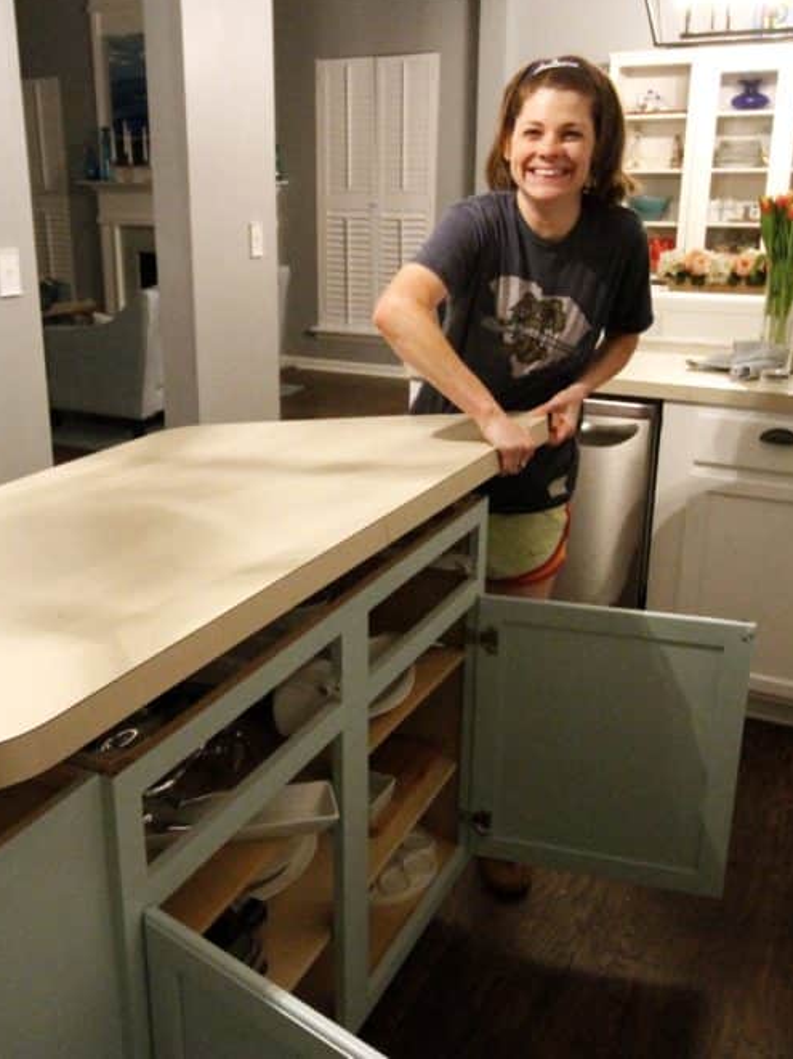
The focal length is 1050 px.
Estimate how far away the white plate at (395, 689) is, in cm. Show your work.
Opposite edges: (370, 716), (415, 672)
Actual span ≈ 9.9 cm
Apparent span = √((415 - 370)² + (716 - 672)²) = 63 px
Distance from the camera = focal length × actual span / apparent span = 1050 × 9.9 / 63 = 165.0 cm
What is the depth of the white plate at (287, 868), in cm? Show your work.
Opposite edges: (318, 836), (257, 899)
Actual span ≈ 11.7 cm
Apparent span = √((318 - 257)² + (899 - 836)²) = 88 px
Distance from the camera = focal length × actual span / apparent span = 1050 × 11.7 / 88 = 139.6 cm
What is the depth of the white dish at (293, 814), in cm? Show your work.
Opposite edges: (238, 830), (337, 821)
Actual span ≈ 12.9 cm
Apparent span = √((337 - 238)² + (830 - 821)²) = 99 px
Distance from the camera = focal length × actual span / apparent span = 1050 × 12.9 / 99 = 136.8 cm
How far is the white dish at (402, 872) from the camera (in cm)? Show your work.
Opposite edges: (429, 834), (377, 905)
Actual span ≈ 15.1 cm
Apparent span = √((429 - 377)² + (905 - 834)²) = 88 px
Distance from the camera = focal length × actual span / apparent span = 1050 × 15.1 / 88 = 180.2 cm
